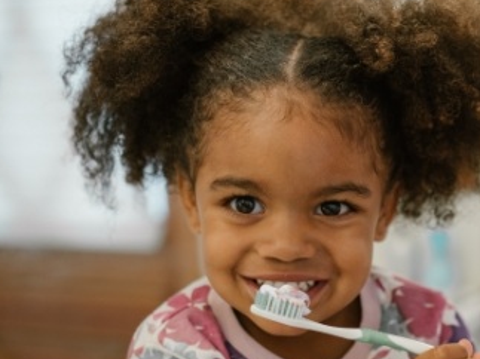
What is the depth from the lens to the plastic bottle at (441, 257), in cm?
130.9
